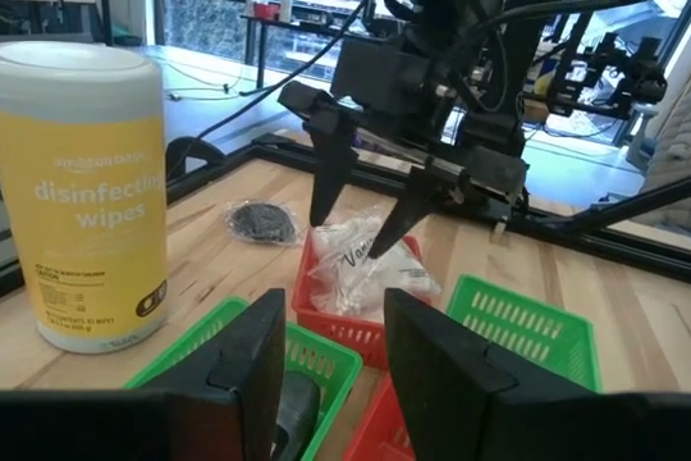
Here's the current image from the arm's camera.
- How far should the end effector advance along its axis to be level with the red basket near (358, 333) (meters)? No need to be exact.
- approximately 0.19 m
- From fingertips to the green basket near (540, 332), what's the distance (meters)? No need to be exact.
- approximately 0.34 m
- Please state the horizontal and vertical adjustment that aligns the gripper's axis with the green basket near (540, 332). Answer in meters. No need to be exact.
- right: 0.20 m, down: 0.15 m
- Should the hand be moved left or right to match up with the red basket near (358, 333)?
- right
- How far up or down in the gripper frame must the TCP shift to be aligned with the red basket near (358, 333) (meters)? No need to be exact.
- down: 0.13 m
